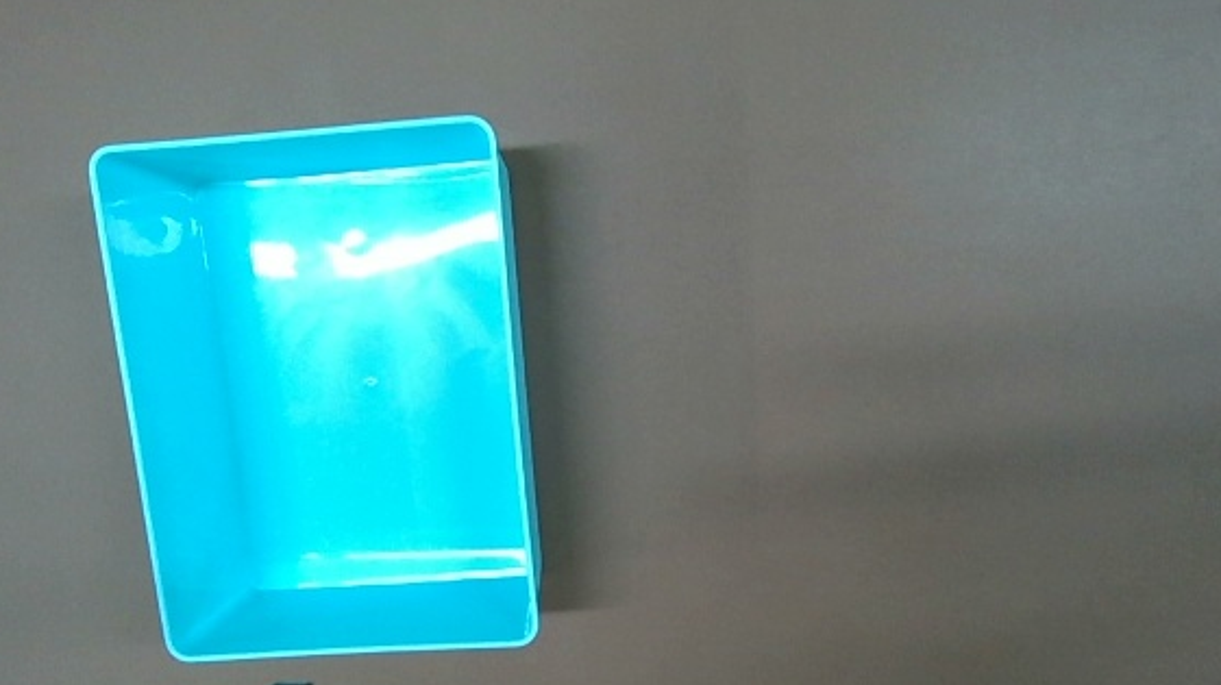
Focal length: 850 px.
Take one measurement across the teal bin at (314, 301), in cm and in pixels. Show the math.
Physical span ≈ 32.7 cm
Edges: (295, 130), (338, 652)
Apparent span = √((338 - 295)² + (652 - 130)²) = 524 px
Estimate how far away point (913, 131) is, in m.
0.563
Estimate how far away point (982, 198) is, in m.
0.570
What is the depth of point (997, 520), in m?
0.613
